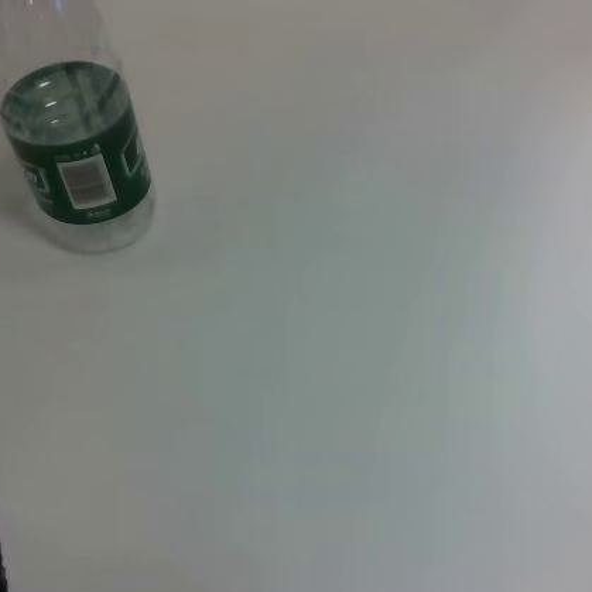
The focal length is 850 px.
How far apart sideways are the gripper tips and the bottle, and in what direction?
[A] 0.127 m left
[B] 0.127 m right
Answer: A
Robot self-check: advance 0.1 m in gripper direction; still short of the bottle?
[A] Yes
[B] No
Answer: A
